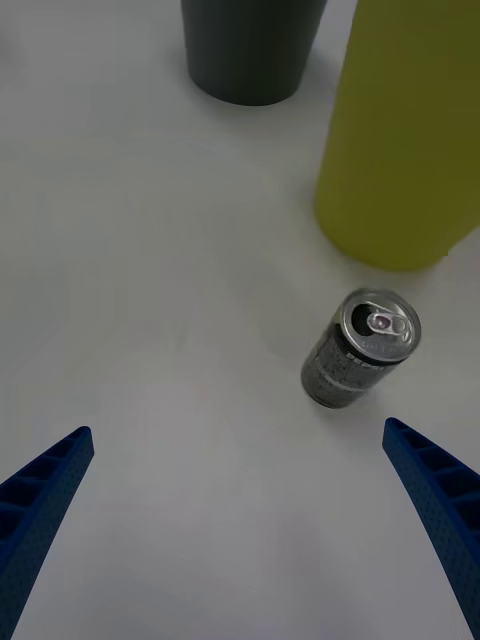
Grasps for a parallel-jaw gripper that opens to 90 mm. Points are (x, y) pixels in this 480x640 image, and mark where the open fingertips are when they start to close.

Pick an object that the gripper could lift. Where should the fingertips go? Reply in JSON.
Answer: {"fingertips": [[319, 307], [405, 381]]}

